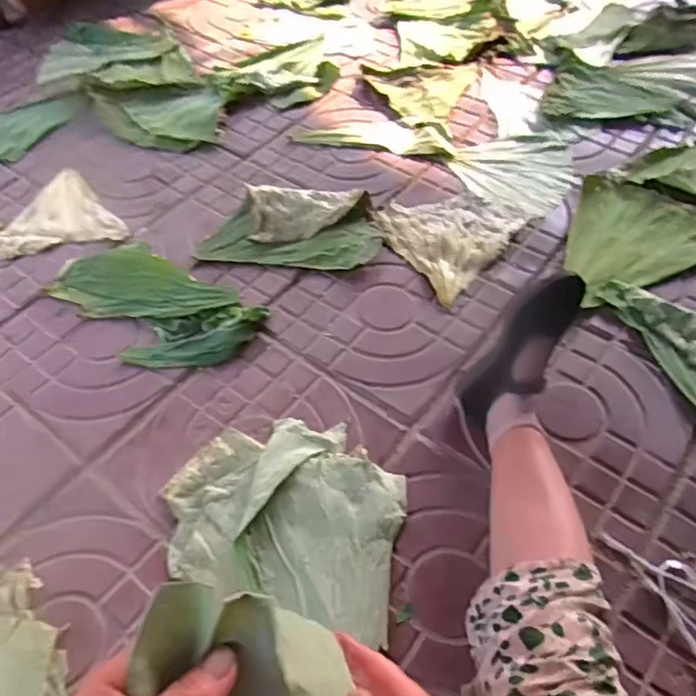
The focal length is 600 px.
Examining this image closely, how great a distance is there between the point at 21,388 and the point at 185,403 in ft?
0.78

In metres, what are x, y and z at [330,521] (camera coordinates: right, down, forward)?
(-0.021, 0.207, 0.712)

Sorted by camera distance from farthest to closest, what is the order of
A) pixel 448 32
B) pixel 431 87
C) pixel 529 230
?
pixel 448 32 > pixel 431 87 > pixel 529 230

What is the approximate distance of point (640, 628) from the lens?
66.4cm

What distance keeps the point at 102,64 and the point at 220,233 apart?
0.69 m

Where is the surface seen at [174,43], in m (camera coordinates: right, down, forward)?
(-0.415, -0.728, 1.426)

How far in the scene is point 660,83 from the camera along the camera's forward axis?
1291 millimetres

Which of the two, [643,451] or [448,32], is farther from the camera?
[448,32]

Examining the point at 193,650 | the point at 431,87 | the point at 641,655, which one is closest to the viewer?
the point at 193,650

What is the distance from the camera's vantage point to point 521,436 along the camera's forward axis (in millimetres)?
717

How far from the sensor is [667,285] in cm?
94.8

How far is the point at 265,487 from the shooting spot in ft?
2.36

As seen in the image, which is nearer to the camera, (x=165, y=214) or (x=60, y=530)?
(x=60, y=530)

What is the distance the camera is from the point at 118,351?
0.88 m

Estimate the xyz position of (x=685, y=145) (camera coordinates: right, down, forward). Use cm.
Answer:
(66.6, -39.9, 117.9)

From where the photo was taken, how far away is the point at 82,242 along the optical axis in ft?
3.42

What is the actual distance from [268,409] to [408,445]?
0.662 feet

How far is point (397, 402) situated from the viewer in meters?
0.84

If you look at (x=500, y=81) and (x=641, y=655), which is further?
(x=500, y=81)

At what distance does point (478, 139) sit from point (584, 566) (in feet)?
2.92

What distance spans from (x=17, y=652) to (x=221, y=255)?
0.62 meters

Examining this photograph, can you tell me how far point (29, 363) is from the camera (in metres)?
0.88

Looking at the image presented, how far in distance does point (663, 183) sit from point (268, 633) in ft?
3.53
